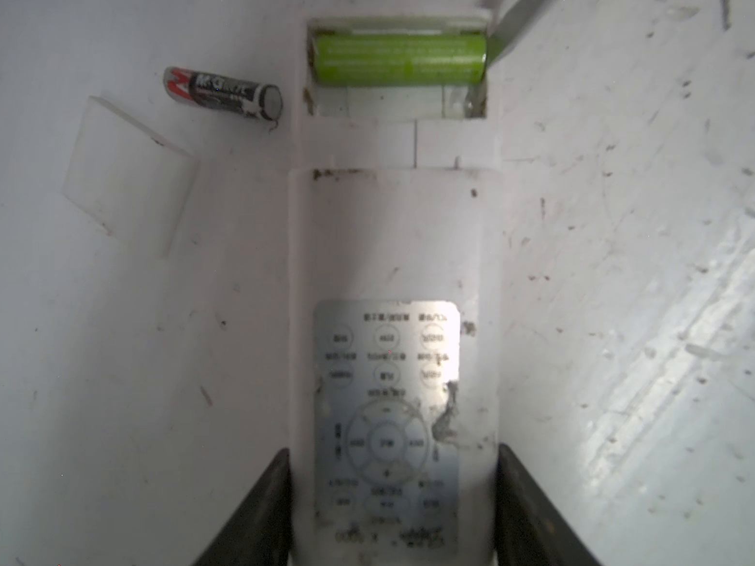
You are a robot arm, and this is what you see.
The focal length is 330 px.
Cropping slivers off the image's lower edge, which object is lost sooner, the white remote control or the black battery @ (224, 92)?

the white remote control

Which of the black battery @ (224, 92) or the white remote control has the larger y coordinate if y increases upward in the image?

the black battery

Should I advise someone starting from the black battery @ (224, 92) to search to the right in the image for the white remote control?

yes

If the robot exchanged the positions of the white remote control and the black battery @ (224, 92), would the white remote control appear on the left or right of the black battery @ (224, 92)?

left

